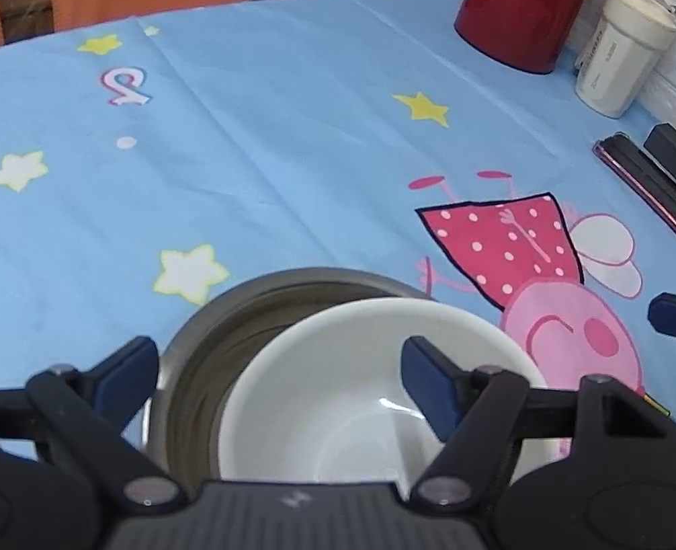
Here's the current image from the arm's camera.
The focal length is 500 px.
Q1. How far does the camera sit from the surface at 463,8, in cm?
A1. Roughly 51.6 centimeters.

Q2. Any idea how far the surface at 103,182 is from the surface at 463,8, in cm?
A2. Somewhere around 46.1 centimeters.

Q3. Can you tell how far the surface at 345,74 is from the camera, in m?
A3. Roughly 0.403 meters.

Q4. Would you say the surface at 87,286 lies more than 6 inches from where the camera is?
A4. Yes

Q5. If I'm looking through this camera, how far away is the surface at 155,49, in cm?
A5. Approximately 36.6 centimeters.

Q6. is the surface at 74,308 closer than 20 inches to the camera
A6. Yes

